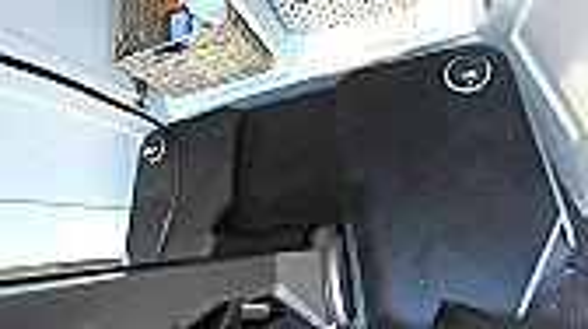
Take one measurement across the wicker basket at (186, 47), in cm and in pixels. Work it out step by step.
Physical size ≈ 34.7 cm
Opposite edges: (117, 47), (264, 47)
Apparent size = 264 − 117 = 147 px
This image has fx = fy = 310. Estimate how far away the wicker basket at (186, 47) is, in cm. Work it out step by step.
Depth = focal length × physical size ÷ apparent size = 310 × 34.7 ÷ 147 = 73.2 cm
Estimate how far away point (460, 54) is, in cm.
41.6
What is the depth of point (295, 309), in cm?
27.1
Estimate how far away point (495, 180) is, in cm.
36.3
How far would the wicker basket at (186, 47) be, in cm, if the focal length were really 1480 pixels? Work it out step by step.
Depth = focal length × physical size ÷ apparent size = 1480 × 34.7 ÷ 147 = 349.4 cm
